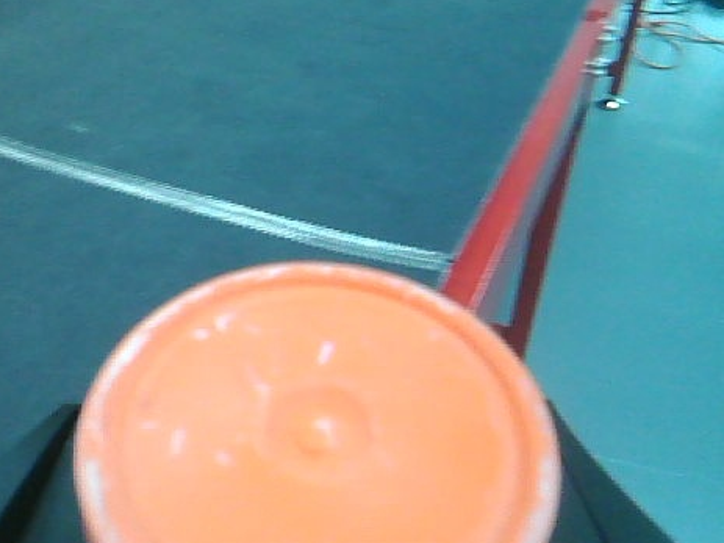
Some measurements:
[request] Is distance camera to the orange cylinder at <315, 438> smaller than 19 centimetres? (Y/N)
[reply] Y
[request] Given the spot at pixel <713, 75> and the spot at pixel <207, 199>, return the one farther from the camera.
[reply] the spot at pixel <713, 75>
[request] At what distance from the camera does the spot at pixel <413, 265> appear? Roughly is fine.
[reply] 64 centimetres
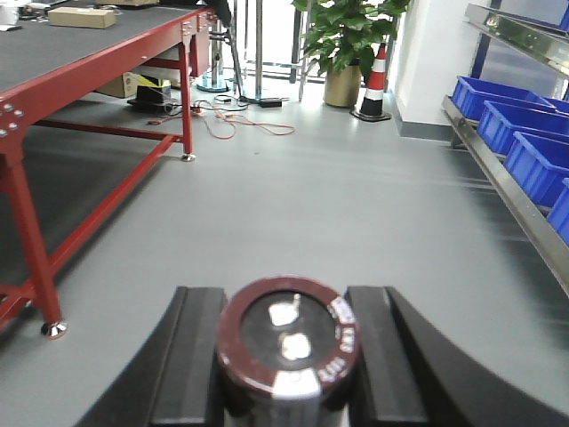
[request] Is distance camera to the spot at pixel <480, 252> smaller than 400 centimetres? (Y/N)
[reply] Y
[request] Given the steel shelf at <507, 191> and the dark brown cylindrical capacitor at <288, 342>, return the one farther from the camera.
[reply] the steel shelf
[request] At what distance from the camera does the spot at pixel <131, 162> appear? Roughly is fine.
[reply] 247 centimetres
